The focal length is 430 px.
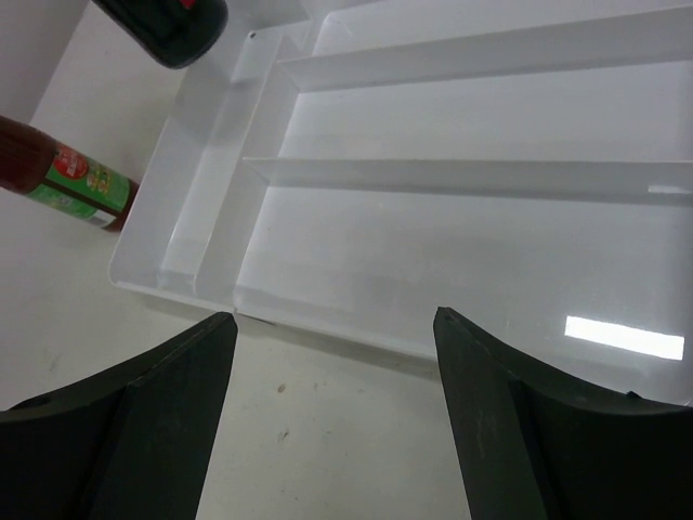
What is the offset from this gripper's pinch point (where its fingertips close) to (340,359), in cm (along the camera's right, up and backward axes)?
(0.0, -3.7, -10.1)

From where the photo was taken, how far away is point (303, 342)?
0.869 ft

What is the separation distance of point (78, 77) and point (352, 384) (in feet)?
1.85

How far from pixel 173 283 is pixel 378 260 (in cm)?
17.3

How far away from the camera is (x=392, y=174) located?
10.25 inches

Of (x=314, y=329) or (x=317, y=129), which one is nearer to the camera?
(x=314, y=329)

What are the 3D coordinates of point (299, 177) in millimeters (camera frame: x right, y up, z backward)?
(-34, 61, -300)

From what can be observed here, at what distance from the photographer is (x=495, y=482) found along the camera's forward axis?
0.294 ft

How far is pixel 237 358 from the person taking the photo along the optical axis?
0.28 m

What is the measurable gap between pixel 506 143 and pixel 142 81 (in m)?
0.41

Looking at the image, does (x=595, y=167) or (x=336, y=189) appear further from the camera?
(x=336, y=189)

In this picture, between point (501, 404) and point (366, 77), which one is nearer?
point (501, 404)

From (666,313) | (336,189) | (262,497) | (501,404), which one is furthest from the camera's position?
(336,189)

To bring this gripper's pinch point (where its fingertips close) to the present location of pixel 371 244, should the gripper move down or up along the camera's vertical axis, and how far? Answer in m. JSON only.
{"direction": "up", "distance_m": 0.031}

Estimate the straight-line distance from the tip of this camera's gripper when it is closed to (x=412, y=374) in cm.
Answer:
9.7

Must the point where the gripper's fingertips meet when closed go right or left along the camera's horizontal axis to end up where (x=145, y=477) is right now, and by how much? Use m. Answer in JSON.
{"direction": "left", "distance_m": 0.036}

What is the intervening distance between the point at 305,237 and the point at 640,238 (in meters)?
0.19

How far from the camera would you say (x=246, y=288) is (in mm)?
296

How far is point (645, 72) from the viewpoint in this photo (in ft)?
0.72

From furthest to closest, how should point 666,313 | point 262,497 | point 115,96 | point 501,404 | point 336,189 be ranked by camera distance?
1. point 115,96
2. point 336,189
3. point 262,497
4. point 666,313
5. point 501,404

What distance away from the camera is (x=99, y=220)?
1.228 feet

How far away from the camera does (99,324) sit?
364mm

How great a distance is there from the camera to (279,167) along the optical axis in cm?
29.5

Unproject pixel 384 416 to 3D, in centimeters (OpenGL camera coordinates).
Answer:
(2.0, -8.2, -22.7)

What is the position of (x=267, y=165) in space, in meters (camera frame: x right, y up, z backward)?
(-0.056, 0.068, -0.295)

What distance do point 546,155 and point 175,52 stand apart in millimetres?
240

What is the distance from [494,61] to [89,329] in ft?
1.24
